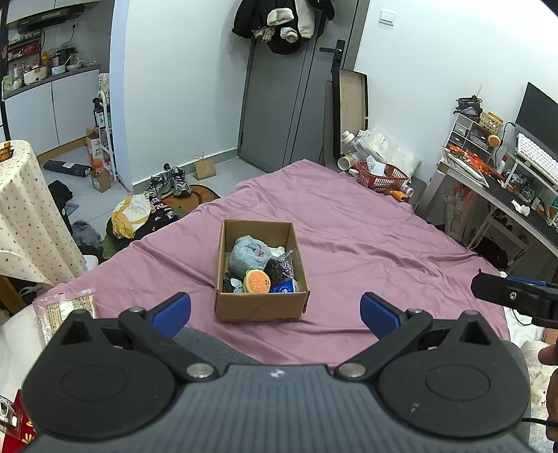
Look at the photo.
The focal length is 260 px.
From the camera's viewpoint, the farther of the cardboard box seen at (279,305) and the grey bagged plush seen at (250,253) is the grey bagged plush.
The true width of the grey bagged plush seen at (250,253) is 2.7 in.
